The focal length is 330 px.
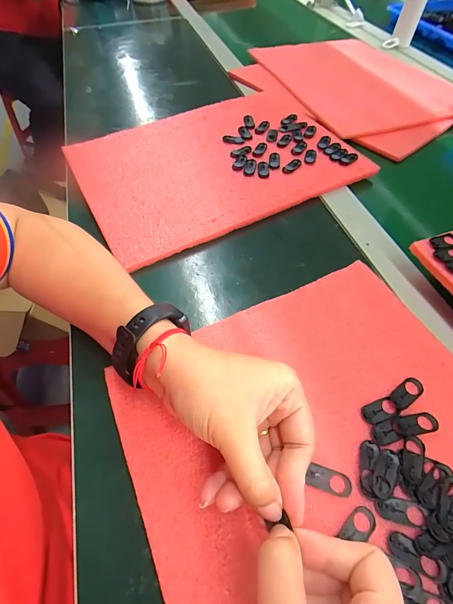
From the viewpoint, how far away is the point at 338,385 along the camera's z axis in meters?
0.261

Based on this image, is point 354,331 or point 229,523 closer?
point 229,523

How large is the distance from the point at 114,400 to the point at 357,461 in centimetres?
18.0

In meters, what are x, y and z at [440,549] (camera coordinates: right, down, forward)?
(0.124, 0.144, 0.200)

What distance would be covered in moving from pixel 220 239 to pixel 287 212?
0.304ft

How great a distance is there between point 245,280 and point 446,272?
175mm

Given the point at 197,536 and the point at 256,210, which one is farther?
the point at 256,210

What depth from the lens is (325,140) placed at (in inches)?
17.86

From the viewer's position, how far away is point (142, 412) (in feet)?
0.813

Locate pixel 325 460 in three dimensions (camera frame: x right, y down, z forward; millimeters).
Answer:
(67, 108, 230)

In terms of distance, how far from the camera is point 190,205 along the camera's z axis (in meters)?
0.378

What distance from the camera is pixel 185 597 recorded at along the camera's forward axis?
190 millimetres

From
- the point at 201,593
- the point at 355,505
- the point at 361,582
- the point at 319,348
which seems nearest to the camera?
the point at 361,582

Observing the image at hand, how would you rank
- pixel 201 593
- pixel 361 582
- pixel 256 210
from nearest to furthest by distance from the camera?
pixel 361 582, pixel 201 593, pixel 256 210

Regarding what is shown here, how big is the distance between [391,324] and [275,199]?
0.186 meters

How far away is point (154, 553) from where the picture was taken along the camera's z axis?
0.655 feet

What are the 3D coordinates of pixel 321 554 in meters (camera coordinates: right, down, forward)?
(0.049, 0.129, 0.175)

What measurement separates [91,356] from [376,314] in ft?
0.820

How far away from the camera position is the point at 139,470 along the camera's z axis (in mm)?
224

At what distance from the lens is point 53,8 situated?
1.031 m

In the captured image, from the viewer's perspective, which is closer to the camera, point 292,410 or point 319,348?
point 292,410

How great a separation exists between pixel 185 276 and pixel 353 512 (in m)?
0.232

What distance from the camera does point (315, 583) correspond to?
0.177 meters
